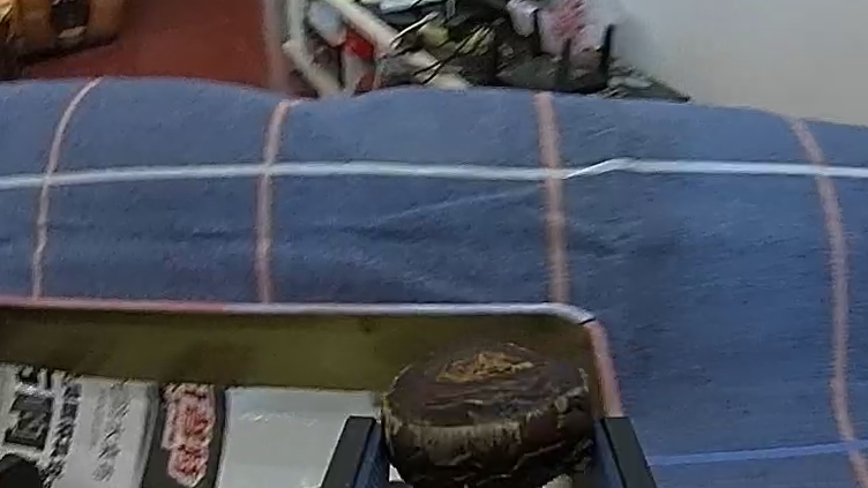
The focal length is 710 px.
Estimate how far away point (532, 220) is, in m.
0.213
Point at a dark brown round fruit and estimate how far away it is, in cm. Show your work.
Position in the image: (488, 423)
Opposite edges: (382, 427), (593, 427)
Apparent size = 593 − 382 = 211 px
Actual size ≈ 3.3 cm
Distance = focal length × actual size ÷ apparent size = 710 × 3.3 ÷ 211 = 11.1 cm
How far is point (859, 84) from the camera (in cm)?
92.1
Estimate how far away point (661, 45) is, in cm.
128.9
